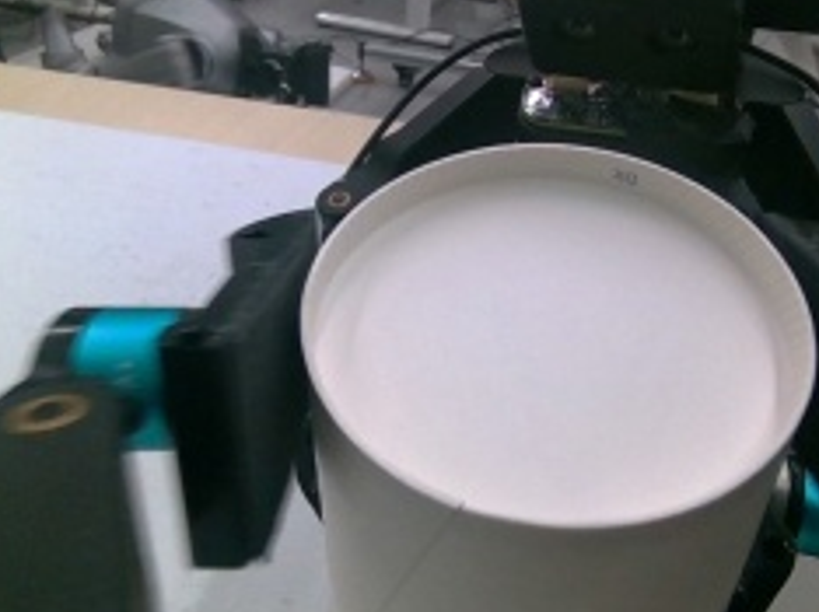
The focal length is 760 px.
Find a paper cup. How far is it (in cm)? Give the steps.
Location: (558, 337)
Endpoints: (316, 412), (799, 412)
Size in the image = 799 − 316 = 483 px
Physical size ≈ 4.8 cm
Distance = focal length × physical size ÷ size in the image = 760 × 4.8 ÷ 483 = 7.6 cm
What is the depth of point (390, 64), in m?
2.438
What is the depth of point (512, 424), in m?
0.075
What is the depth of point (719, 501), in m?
0.069
